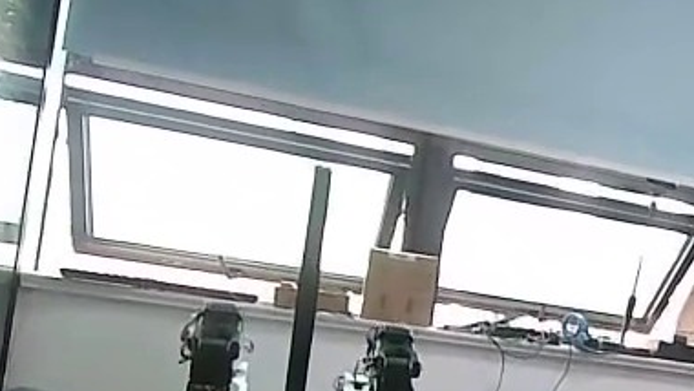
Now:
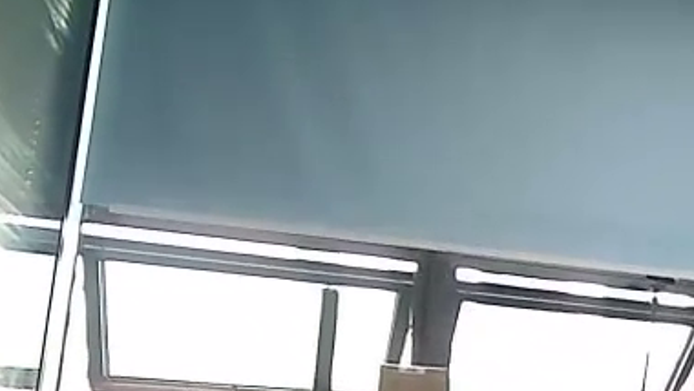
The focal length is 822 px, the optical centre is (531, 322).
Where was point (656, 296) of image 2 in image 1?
[655, 201]
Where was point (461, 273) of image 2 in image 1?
[458, 160]
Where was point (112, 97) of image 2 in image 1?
out of view
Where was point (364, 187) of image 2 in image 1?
[363, 60]
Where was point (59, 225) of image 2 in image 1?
[41, 74]
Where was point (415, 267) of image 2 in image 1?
[411, 150]
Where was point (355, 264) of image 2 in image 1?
[350, 141]
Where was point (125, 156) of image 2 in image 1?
[112, 5]
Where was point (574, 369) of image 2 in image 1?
[565, 269]
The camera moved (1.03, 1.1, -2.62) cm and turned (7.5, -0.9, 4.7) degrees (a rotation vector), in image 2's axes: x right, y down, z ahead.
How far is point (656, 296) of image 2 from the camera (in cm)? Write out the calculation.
In image 1: (655, 201)
Lens distortion: small
With the camera's turn undone = (655, 201) rotated by (-7.5, 0.9, -4.7) degrees = (661, 299)
Parallax in x = 661 − 656 = 5 px, too small to triangulate
Depth ≈ 259.0 cm
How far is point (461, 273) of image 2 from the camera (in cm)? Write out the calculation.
In image 1: (458, 160)
Lens distortion: small
With the camera's turn undone = (458, 160) rotated by (-7.5, 0.9, -4.7) degrees = (464, 275)
Parallax in x = 464 − 461 = 3 px, too small to triangulate
Depth ≈ 241.7 cm
